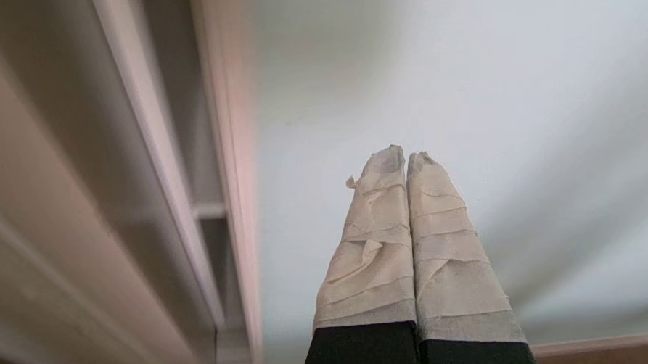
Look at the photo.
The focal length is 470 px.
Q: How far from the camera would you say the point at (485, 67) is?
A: 9.2 inches
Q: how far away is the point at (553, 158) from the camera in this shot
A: 12.4 inches
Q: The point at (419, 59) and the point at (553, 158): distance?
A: 5.8 inches
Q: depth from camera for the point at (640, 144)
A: 11.9 inches
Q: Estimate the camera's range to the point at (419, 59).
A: 9.0 inches
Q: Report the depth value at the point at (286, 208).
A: 13.2 inches
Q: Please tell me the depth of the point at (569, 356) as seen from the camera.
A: 40.4 inches
